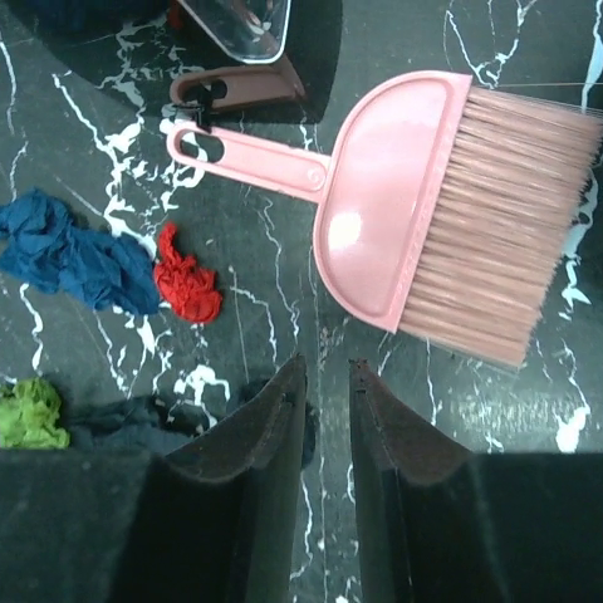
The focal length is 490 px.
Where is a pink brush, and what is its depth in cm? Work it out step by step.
Location: (431, 214)
Edge pixels: (173, 127), (562, 242)
Apparent span = sqrt((562 - 173)^2 + (242 - 127)^2) = 406 px
Physical span ≈ 19.1 cm
Depth = focal length * physical span / apparent span = 490 * 19.1 / 406 = 23.1 cm
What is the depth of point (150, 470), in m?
0.04
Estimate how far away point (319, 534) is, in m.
0.27
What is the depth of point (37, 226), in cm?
24.2
